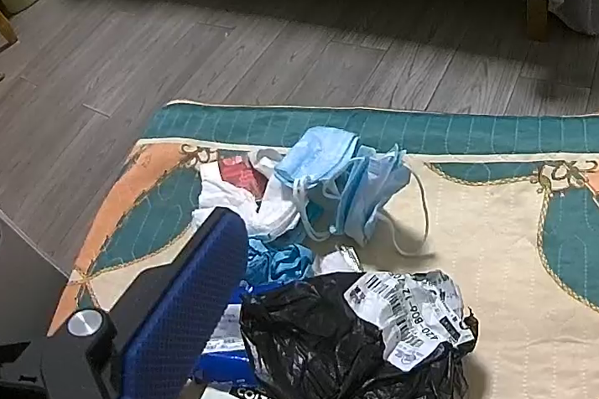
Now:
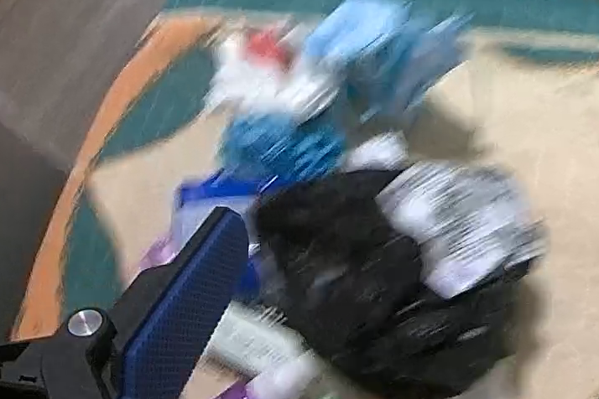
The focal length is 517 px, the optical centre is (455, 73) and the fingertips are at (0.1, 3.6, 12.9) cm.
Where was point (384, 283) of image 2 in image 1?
[352, 362]
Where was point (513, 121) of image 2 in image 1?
[455, 231]
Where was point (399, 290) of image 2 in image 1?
[364, 366]
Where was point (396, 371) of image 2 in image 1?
out of view
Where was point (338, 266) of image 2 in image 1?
[312, 350]
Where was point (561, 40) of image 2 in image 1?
[498, 158]
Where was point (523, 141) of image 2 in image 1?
[465, 247]
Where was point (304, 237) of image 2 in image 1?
[281, 330]
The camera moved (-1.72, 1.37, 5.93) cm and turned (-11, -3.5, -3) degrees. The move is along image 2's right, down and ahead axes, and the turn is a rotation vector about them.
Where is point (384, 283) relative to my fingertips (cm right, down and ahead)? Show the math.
Same point in image 1: (352, 362)
Lens distortion: too large to triangulate
Estimated depth ≈ 18.0 cm
Right of the camera ≈ -2.7 cm
Down from the camera ≈ 7.9 cm
From the fingertips = (right, down, depth) − fingertips = (-2.7, 7.9, 18.0) − (0.1, 3.6, 12.9) = (-2.8, 4.3, 5.1) cm
Between the fingers? no
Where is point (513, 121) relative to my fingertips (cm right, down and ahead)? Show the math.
Same point in image 1: (455, 231)
Lens distortion: small
With the camera's turn undone = (455, 231) rotated by (11, 3.5, 3) degrees = (481, 128)
Disparity in x = 481 − 513 = -32 px
Pixels from centre = 481 − 455 = 26 px
Depth = (focal length × move right − pixels from centre × move ahead) / disparity = (517 × (-1.72) − 26 × 5.93) / (-32) = (-889.24 − 154.18) / (-32) = -1043.42 / (-32) = 32.6 cm
Right of the camera = (x − centre x) × depth / focal length = (513 − 455) × 32.6 / 517 = 3.7 cm
Down from the camera = (y − centre y) × depth / focal length = (121 − 73) × 32.6 / 517 = 3.0 cm
From the fingertips = (right, down, depth) − fingertips = (3.7, 3.0, 32.6) − (0.1, 3.6, 12.9) = (3.6, -0.6, 19.7) cm
Between the fingers? no
